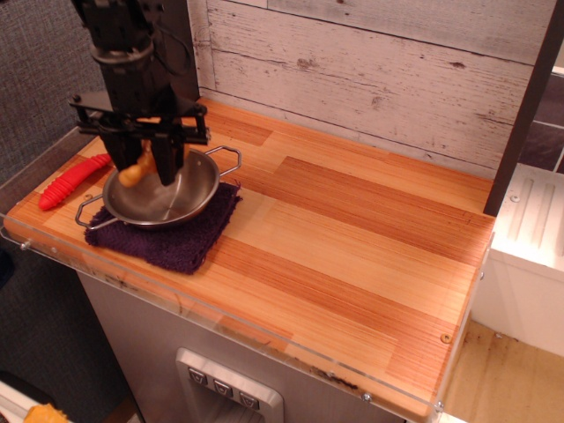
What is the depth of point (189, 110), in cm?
37.8
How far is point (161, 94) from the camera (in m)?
0.394
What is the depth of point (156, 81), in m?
0.383
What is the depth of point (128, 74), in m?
0.356
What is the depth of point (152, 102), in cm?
38.1
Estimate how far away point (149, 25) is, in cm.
34.2
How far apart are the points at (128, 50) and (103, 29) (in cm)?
1.9
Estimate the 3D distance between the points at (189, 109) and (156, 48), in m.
0.048
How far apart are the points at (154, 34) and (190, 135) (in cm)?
7.3
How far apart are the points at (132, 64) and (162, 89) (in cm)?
5.1
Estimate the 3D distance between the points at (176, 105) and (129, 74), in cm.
4.1
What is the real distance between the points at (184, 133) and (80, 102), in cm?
7.8
